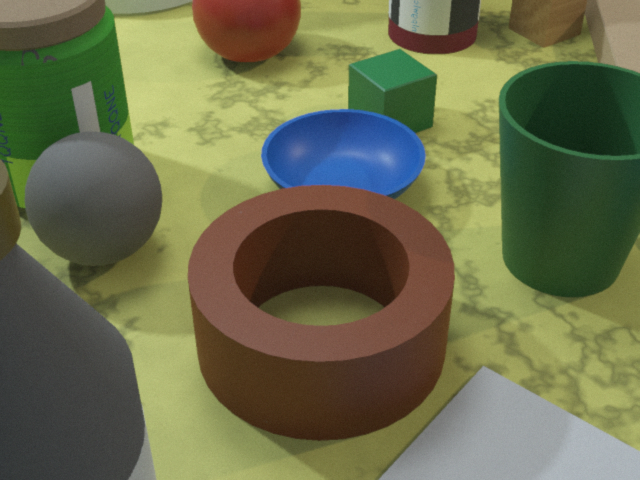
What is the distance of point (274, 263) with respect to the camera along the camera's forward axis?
434 millimetres

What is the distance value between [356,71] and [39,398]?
1.258 feet

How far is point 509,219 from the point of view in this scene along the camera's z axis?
43.9cm

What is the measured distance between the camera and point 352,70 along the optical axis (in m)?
0.549

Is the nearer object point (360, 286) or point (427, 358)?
point (427, 358)

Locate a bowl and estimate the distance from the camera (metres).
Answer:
[344, 152], 0.534 metres

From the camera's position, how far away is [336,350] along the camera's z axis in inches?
13.92

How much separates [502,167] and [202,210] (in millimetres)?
168

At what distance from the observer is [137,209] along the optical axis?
43.3 cm

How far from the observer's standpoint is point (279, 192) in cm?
43.3

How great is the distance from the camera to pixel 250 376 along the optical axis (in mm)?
366

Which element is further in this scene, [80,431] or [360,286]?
[360,286]

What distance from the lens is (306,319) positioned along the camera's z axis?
43.5 centimetres

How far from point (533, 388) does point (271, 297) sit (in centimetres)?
13.1

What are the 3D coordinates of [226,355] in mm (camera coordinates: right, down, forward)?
(-38, 47, 368)

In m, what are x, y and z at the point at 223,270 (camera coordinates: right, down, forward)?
(-0.041, 0.013, 0.390)

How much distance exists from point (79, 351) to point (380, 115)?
35.1cm

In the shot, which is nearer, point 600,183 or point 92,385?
point 92,385

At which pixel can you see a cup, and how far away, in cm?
(565,191), 39.8 cm
